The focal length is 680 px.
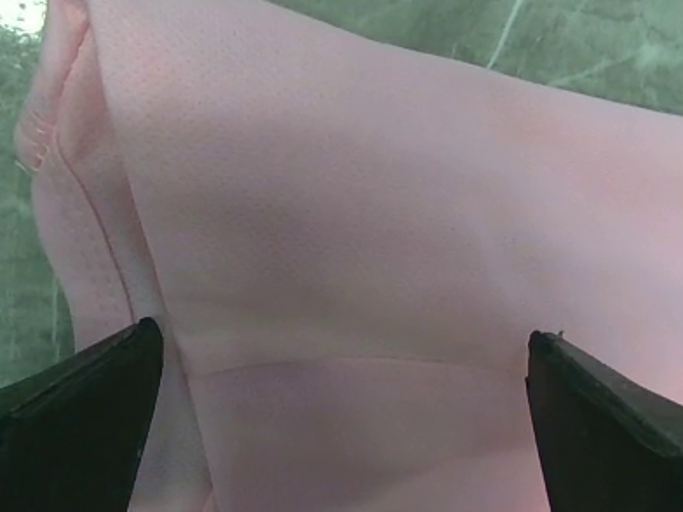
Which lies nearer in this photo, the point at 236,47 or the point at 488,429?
the point at 236,47

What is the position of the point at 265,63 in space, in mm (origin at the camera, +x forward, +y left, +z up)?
(139, 15, 39)

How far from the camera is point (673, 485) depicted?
76mm

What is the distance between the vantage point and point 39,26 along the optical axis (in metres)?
0.142

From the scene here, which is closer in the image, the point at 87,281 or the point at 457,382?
the point at 87,281

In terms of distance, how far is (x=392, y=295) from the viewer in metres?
0.158

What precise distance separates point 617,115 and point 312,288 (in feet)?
0.321

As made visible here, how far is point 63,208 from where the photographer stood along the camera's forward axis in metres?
0.143

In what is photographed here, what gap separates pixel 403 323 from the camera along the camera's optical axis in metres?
0.163

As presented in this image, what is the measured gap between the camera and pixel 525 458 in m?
0.184

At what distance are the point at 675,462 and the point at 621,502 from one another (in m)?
0.018

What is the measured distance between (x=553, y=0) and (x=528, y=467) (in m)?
0.125

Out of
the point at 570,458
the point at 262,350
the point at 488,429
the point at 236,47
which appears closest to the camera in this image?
the point at 570,458

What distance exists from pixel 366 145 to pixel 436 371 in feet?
0.199

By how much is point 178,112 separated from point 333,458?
0.090 meters

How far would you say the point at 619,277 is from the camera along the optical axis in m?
0.185

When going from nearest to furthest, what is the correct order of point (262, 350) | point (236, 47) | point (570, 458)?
1. point (570, 458)
2. point (236, 47)
3. point (262, 350)

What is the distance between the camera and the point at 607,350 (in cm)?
18.4

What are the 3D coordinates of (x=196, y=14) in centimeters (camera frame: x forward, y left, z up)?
(13.5, 2.8, 4.7)

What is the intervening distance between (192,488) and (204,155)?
3.18 inches

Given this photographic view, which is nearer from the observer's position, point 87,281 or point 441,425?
point 87,281

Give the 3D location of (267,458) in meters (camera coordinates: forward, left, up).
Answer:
(0.165, 0.018, -0.049)

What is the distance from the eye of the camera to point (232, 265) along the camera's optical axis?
0.477ft
